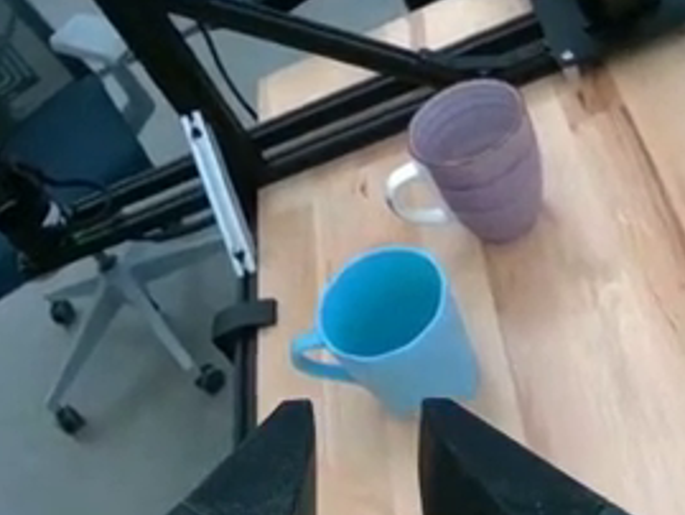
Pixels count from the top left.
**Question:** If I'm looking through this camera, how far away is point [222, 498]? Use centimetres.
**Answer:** 7.6 centimetres

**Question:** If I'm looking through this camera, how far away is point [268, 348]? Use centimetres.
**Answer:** 68.0 centimetres

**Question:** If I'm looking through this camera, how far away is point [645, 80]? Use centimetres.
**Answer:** 69.5 centimetres

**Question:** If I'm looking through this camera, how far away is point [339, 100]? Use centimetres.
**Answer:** 82.4 centimetres

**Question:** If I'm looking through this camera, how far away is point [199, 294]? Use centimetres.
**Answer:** 204.7 centimetres

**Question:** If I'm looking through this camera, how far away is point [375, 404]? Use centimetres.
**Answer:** 60.0 centimetres

